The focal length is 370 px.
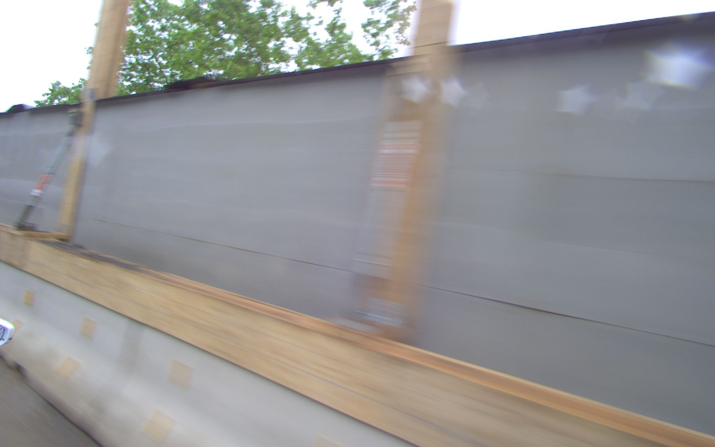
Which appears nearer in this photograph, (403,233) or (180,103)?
(403,233)

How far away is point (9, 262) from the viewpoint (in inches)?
154

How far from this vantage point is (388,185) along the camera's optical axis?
2.12m

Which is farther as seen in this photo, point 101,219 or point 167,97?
point 101,219

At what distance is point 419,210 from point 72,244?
3309mm

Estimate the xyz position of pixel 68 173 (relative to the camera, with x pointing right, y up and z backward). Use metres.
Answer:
(-3.38, 0.67, -4.28)

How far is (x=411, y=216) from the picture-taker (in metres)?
2.07

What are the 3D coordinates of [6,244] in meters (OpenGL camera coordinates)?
(-3.77, -0.11, -3.93)

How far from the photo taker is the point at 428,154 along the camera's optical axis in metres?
2.07

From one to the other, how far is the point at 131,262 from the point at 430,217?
9.44 ft

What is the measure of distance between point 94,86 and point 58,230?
1644 mm

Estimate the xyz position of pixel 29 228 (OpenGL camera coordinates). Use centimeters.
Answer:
(-345, 5, -384)

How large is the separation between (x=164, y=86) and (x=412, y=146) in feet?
8.45

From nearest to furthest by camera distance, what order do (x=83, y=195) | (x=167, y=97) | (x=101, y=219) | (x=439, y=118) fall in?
(x=439, y=118) < (x=167, y=97) < (x=101, y=219) < (x=83, y=195)

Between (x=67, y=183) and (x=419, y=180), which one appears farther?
(x=67, y=183)

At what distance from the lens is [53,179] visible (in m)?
4.31

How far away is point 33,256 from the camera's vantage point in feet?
11.7

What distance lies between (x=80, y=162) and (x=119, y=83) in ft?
3.36

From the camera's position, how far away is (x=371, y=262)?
215 cm

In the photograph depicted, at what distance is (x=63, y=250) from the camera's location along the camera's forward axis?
10.7ft

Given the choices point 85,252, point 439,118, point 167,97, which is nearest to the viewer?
point 439,118

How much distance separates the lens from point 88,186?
159 inches

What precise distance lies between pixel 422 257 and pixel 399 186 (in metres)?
0.39
